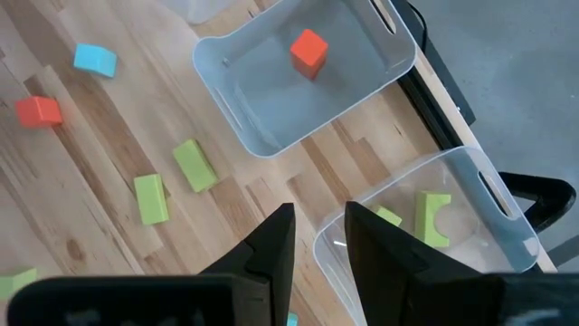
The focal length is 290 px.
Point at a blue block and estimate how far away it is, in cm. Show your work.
Position in the image: (95, 59)
Edge pixels: (92, 71), (99, 46)
Apparent span = √((99 - 92)² + (71 - 46)²) = 26 px
Actual span ≈ 3.2 cm
Distance from the camera = focal length × actual span / apparent span = 290 × 3.2 / 26 = 35.7 cm
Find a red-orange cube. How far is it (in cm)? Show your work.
Position in the image: (37, 109)
Edge pixels: (34, 96), (42, 126)
Apparent span = √((42 - 34)² + (126 - 96)²) = 31 px
Actual span ≈ 3.8 cm
Distance from the camera = focal length × actual span / apparent span = 290 × 3.8 / 31 = 35.5 cm
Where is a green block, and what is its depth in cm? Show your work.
Position in the image: (195, 167)
Edge pixels: (182, 144), (207, 187)
Apparent span = √((207 - 182)² + (187 - 144)²) = 50 px
Actual span ≈ 6.3 cm
Distance from the camera = focal length × actual span / apparent span = 290 × 6.3 / 50 = 36.5 cm
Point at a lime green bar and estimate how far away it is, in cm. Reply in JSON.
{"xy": [16, 279], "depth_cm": 38.0}
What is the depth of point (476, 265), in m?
0.37
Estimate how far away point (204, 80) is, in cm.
29.9
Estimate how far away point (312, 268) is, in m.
0.38
